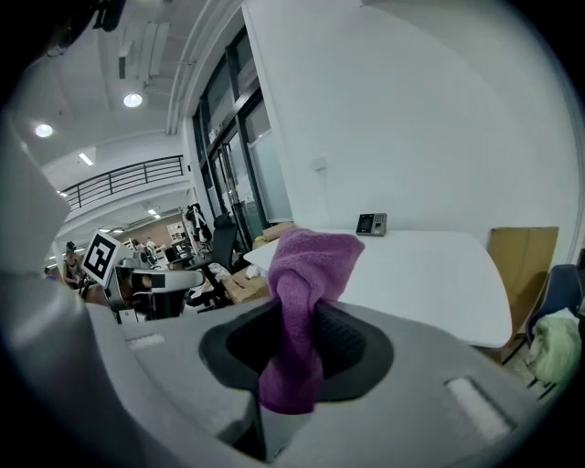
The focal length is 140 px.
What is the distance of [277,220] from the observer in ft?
6.811

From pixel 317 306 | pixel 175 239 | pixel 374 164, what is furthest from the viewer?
pixel 175 239

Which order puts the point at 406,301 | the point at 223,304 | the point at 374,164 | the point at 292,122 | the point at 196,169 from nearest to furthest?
the point at 406,301 < the point at 374,164 < the point at 292,122 < the point at 223,304 < the point at 196,169

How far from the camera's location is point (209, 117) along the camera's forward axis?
2738 mm

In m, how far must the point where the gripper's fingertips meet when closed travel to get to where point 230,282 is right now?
1.232

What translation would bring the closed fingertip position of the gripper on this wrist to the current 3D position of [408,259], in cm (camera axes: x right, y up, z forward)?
(42.9, -4.8, 31.7)

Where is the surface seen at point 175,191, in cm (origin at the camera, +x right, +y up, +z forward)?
(-431.1, 146.9, 397.8)

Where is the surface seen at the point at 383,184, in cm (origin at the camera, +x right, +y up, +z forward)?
(54.1, 29.1, 73.0)

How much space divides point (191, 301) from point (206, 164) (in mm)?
3752

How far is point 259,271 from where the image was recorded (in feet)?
3.831

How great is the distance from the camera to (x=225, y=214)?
1.427 m

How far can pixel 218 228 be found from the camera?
1.573 meters

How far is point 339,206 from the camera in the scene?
983 mm

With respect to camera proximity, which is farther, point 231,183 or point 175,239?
point 175,239

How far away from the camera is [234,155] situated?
7.502 feet

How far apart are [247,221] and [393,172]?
2532mm

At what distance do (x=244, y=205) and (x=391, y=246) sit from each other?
2.503 meters

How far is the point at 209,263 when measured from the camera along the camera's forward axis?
1.068 metres

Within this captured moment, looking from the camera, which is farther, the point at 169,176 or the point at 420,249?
the point at 169,176

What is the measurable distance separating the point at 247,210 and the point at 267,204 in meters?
0.625

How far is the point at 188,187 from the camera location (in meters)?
4.240

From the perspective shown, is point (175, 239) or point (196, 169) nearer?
point (196, 169)

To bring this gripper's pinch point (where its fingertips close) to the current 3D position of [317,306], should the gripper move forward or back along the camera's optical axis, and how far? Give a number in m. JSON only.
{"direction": "back", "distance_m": 0.019}

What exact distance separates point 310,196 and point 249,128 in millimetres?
1736

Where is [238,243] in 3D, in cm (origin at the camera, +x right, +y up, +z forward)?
(-140.7, -28.9, 331.0)

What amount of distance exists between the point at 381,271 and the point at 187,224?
195.36 inches

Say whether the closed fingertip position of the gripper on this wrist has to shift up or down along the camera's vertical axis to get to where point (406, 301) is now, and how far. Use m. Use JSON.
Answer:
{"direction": "down", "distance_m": 0.124}
